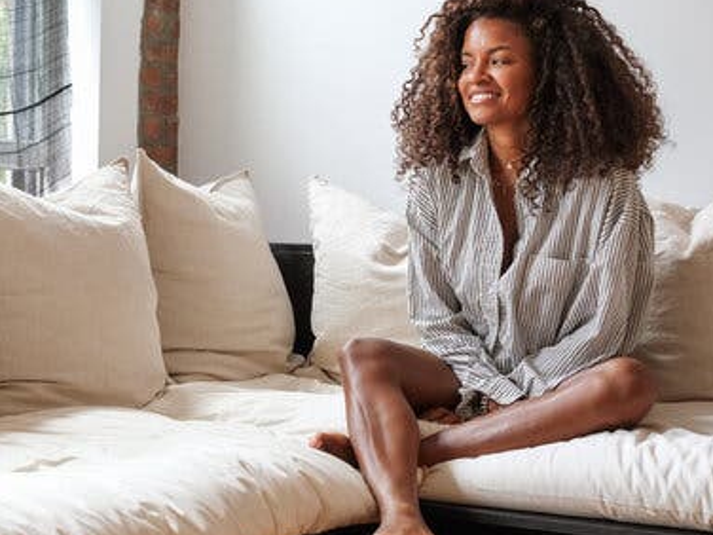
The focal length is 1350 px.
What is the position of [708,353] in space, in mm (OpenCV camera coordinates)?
(729, 179, 2850)

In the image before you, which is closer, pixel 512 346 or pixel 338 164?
pixel 512 346

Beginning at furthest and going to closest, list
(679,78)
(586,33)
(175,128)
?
(175,128) → (679,78) → (586,33)

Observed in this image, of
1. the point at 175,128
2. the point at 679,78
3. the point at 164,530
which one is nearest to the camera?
the point at 164,530

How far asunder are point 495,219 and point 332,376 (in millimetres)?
747

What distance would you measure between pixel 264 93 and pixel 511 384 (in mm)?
1781

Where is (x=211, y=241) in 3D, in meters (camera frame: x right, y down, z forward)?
(-0.35, -0.06, 3.23)

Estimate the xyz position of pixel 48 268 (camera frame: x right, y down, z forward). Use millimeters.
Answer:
(-611, 2, 2656)

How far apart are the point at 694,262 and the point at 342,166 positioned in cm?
133

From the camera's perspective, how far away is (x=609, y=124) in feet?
9.05

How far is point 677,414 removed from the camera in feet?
8.60

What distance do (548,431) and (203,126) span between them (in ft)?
7.10

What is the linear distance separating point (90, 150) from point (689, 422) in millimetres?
2095

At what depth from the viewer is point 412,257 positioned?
286cm

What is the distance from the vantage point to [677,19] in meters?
3.38

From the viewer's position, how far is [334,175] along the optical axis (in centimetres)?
395

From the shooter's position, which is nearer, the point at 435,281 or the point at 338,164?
the point at 435,281

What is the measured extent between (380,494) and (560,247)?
673mm

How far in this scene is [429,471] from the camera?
2.41m

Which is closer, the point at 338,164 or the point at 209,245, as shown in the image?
the point at 209,245

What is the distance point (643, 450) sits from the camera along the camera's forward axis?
2.27m

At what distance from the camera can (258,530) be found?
6.66ft

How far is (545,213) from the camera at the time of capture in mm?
2685
